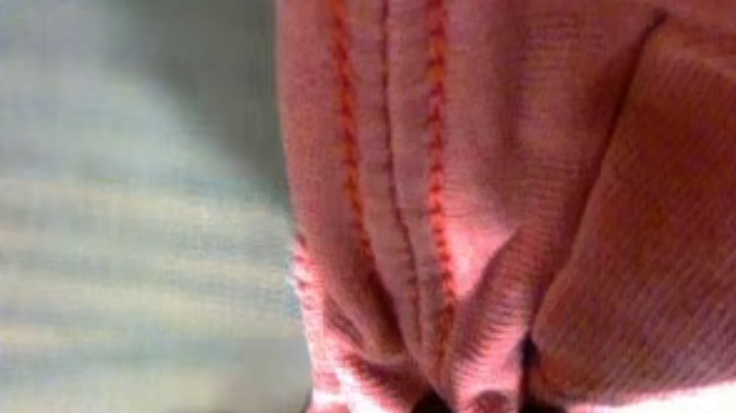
Q1. Given the surface at x=662, y=111 and the surface at x=116, y=331, return the one farther from the camera. Answer in JSON.
A1. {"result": "surface at x=116, y=331"}

Q2. Given the surface at x=607, y=73 and the surface at x=63, y=276, return the one farther from the camera. Answer in JSON.
A2. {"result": "surface at x=63, y=276"}

Q3. distance the surface at x=234, y=46 and the surface at x=63, y=276
Answer in centimetres. Answer in JSON.
A3. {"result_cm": 3.9}

Q4. How far is the surface at x=231, y=146 from where the picture was taken in centimetres? Answer in JSON.
A4. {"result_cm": 8.1}

Q5. Find the distance between the surface at x=607, y=73 and the surface at x=116, y=331. Answer in centimetres. Answer in JSON.
A5. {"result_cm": 6.6}

